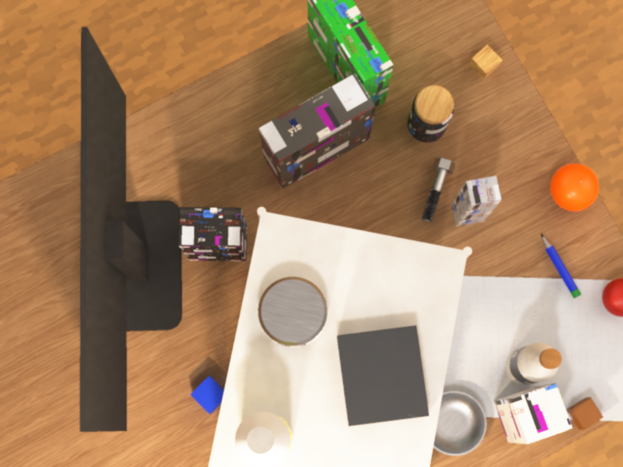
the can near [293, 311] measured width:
0.08 metres.
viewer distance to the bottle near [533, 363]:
1.77 metres.
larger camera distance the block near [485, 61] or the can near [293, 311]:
The block.
